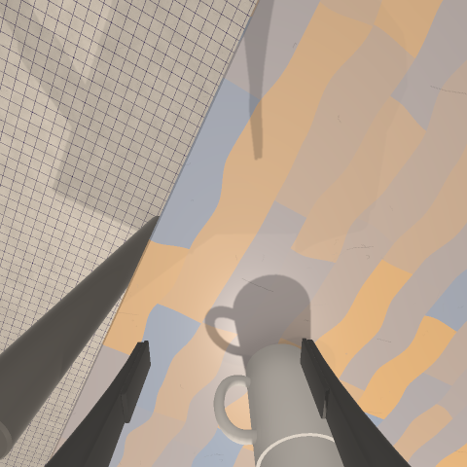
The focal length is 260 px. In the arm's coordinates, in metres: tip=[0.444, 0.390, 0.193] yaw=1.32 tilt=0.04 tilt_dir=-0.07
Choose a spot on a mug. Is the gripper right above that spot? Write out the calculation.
Mug: at (279, 413)
Spot straight below the gripper: (224, 268)
Offset right in the picture ≈ 0.044 m
Offset up in the picture ≈ -0.096 m
Picture right, in the arm's axes = (cos(yaw), sin(yaw)) = (cos(1.32), sin(1.32)) = (0.248, 0.969)
Picture up, in the arm's axes = (-sin(yaw), cos(yaw)) = (-0.969, 0.248)
Move = offset right × picture right + offset up × picture up = 0.044 × (0.248, 0.969) + (-0.096) × (-0.969, 0.248) = (0.104, 0.019) m
New position = tip + move = (0.444, 0.390) + (0.104, 0.019) = (0.548, 0.409) m
Length of the move = √(0.104² + 0.019²) = 0.106 m
Lined up (within 0.02 m)? 0.106 ≥ 0.02, so no
